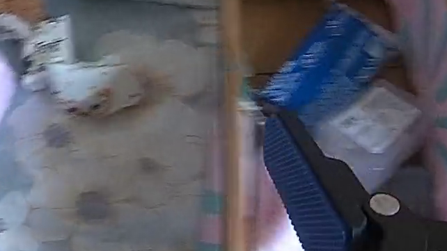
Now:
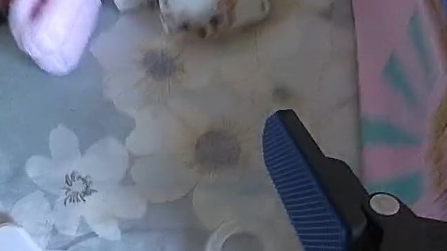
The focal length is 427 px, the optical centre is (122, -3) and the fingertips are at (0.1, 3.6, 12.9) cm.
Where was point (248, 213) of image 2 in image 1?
out of view
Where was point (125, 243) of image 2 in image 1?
out of view
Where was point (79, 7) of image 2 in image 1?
out of view
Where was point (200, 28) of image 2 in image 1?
[84, 112]
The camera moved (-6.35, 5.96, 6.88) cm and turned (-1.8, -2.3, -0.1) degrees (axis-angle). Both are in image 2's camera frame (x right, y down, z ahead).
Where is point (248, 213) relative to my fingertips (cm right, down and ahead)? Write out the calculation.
Match in image 1: out of view, so can't triangulate
Estimated depth ≈ 19.9 cm
Right of the camera ≈ 6.7 cm
Down from the camera ≈ 11.5 cm
Offset = (right, down, depth) - fingertips = (6.7, 11.5, 19.9) - (0.1, 3.6, 12.9) = (6.6, 7.9, 7.0) cm
If I closed now, would that point be between the fingertips? no
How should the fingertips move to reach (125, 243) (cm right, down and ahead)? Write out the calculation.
Match in image 1: out of view, so can't triangulate
Estimated depth ≈ 20.5 cm
Right of the camera ≈ 0.2 cm
Down from the camera ≈ 13.4 cm
Offset = (right, down, depth) - fingertips = (0.2, 13.4, 20.5) - (0.1, 3.6, 12.9) = (0.1, 9.8, 7.6) cm
If I closed now, would that point be between the fingertips? no
